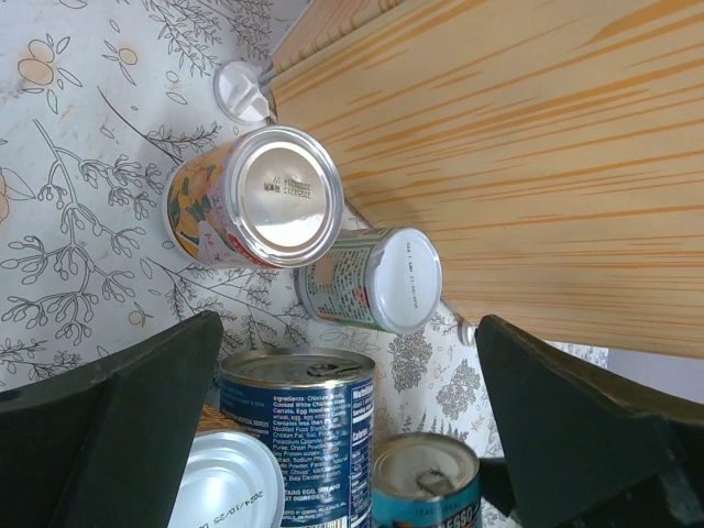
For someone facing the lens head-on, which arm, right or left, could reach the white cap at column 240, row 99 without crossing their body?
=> Right
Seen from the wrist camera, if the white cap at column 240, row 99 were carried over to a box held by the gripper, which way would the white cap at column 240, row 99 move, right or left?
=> Right
